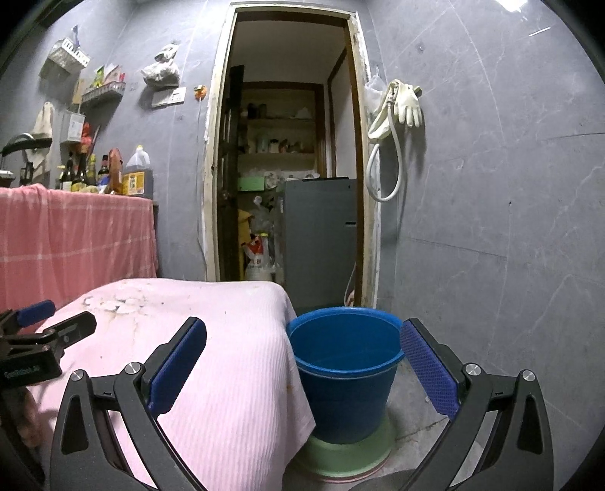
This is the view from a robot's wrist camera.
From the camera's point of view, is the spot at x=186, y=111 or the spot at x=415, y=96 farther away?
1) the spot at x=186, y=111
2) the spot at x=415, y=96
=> 1
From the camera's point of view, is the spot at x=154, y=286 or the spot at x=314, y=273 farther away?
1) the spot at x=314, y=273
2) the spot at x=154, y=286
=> 1
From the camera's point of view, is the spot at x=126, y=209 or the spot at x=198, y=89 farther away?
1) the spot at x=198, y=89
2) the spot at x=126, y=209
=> 1
